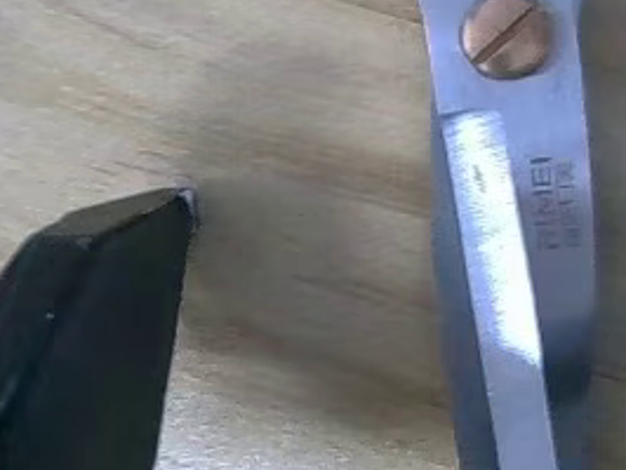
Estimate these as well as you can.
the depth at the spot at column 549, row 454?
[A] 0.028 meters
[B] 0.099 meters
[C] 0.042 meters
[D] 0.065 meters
B
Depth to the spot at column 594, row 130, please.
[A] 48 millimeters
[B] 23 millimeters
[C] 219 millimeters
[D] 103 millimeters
D
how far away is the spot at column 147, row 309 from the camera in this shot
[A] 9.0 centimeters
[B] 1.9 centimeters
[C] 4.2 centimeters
A
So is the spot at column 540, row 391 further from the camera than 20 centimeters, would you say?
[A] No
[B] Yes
A
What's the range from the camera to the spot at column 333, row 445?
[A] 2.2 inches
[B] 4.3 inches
B
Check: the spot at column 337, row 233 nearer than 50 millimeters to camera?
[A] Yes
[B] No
B
